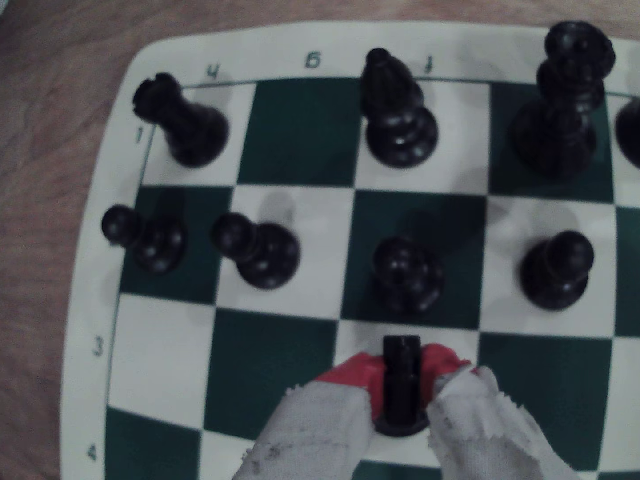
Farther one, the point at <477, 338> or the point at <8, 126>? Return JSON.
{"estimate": "point at <8, 126>"}

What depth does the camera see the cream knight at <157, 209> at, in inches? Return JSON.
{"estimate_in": null}

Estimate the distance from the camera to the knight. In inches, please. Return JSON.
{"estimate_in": 4.6}

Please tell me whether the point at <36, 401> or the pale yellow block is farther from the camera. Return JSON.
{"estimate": null}

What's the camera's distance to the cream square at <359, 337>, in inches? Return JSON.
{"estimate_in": 5.7}

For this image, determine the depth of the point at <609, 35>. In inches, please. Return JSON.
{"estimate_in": 5.8}

